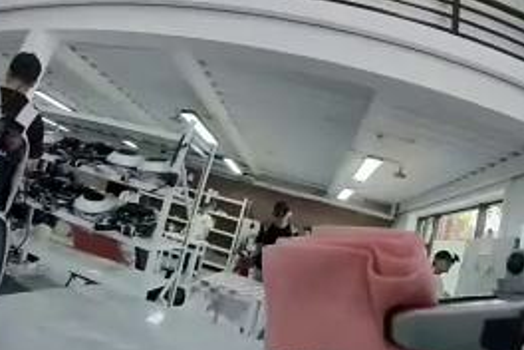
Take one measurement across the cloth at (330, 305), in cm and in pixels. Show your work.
Actual span ≈ 10.6 cm
Edges: (265, 308), (436, 302)
Apparent span = √((436 − 265)² + (308 − 302)²) = 171 px
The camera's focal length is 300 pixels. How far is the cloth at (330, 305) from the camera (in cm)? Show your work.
Depth = focal length × actual span / apparent span = 300 × 10.6 / 171 = 18.6 cm
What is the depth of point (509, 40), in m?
2.246
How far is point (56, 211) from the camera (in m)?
2.220
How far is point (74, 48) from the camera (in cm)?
319.7
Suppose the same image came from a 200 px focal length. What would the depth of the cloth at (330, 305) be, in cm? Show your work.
Depth = focal length × actual span / apparent span = 200 × 10.6 / 171 = 12.4 cm
